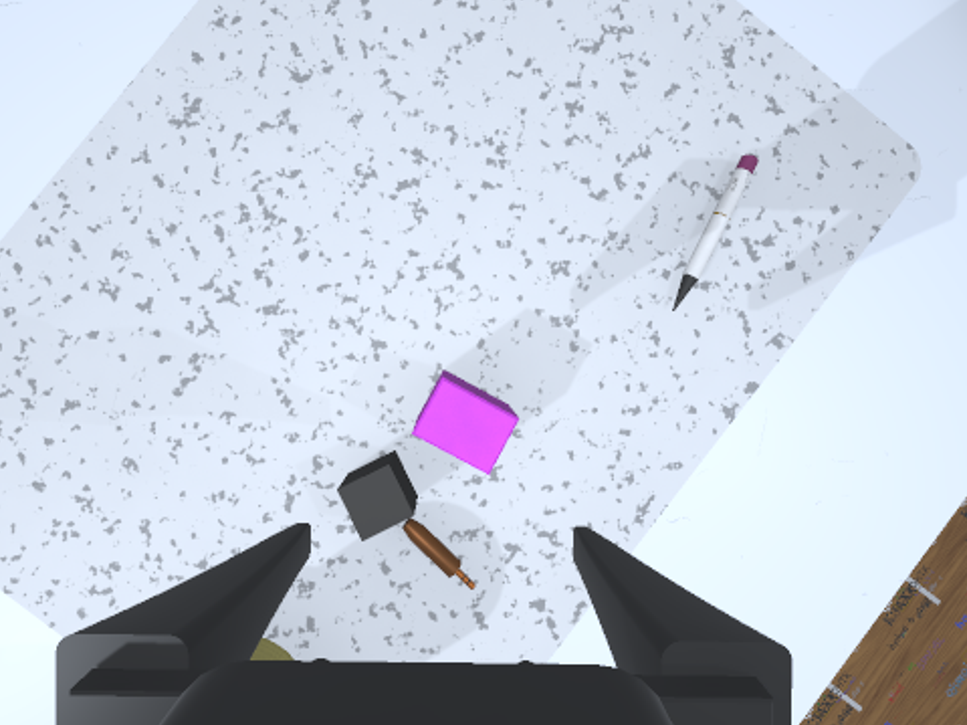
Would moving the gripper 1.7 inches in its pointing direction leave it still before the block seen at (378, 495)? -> Yes.
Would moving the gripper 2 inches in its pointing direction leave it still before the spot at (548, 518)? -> Yes.
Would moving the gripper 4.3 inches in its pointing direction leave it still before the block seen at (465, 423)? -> No.
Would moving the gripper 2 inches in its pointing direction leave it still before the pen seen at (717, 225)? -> Yes.
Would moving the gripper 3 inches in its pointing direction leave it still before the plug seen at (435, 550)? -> Yes.
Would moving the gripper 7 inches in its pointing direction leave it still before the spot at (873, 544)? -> No.
